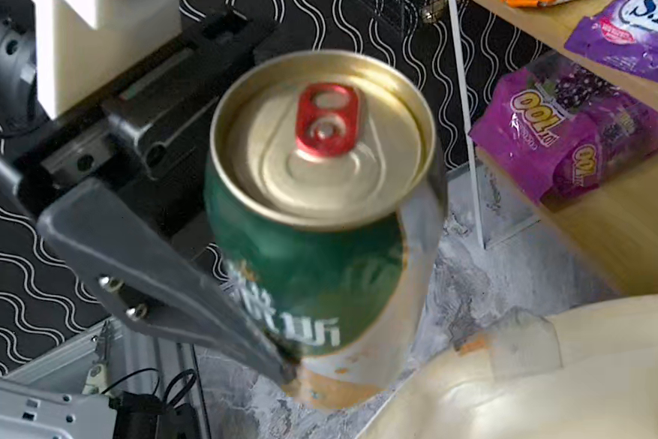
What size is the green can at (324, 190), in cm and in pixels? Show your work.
Physical size ≈ 10.6 cm
Edge pixels: (299, 53), (364, 399)
Size in pixels = √((364 - 299)² + (399 - 53)²) = 352 px
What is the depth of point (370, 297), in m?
0.137
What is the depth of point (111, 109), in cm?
16.3
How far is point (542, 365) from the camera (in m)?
0.286
